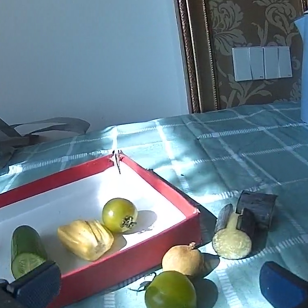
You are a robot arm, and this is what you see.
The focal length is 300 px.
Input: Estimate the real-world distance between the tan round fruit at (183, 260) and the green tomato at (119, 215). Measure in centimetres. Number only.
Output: 8.6
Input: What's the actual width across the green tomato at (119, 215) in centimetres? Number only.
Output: 3.4
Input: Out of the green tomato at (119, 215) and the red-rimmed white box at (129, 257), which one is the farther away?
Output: green tomato
